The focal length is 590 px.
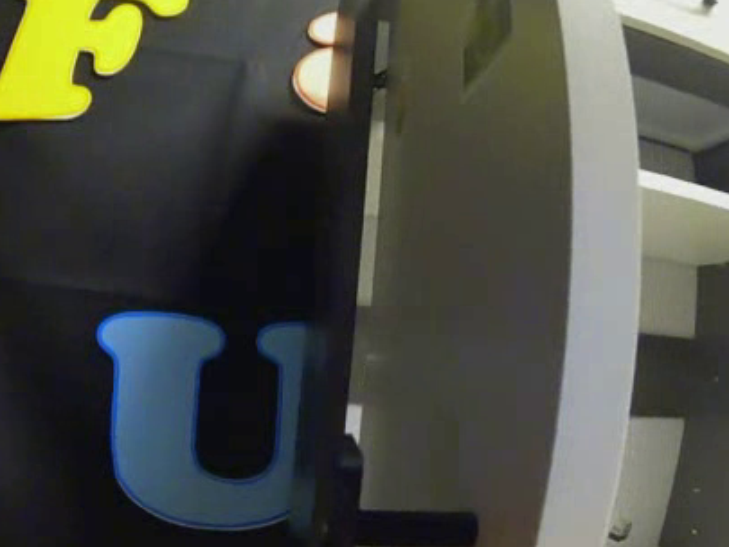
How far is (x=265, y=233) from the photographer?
0.689 metres

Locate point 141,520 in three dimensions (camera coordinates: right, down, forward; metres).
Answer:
(-0.264, 0.329, 0.587)

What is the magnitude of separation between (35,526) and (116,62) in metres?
0.686

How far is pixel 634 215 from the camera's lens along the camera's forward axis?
94 mm

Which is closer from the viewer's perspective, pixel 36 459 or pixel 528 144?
pixel 528 144

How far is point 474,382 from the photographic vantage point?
136 millimetres

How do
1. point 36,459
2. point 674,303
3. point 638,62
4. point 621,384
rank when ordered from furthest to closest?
1. point 674,303
2. point 36,459
3. point 638,62
4. point 621,384

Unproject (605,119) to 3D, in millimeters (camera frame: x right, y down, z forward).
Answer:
(44, -33, 96)

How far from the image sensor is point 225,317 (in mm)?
658

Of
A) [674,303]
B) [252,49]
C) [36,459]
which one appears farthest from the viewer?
[252,49]

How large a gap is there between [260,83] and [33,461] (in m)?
0.613

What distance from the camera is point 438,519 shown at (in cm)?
11.3

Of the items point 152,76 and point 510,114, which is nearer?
point 510,114

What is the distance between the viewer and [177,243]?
0.657 m

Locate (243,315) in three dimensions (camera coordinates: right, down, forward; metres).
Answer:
(-0.141, 0.055, 0.664)

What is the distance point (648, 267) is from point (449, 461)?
590mm

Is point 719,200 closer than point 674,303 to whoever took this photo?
Yes

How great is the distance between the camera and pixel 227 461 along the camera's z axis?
0.629 meters

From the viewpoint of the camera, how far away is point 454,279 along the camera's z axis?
6.47 inches

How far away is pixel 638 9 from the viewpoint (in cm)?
37.4

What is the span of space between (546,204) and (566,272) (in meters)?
0.019

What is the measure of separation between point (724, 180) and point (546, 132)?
64.5 centimetres

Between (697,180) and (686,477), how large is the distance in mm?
422
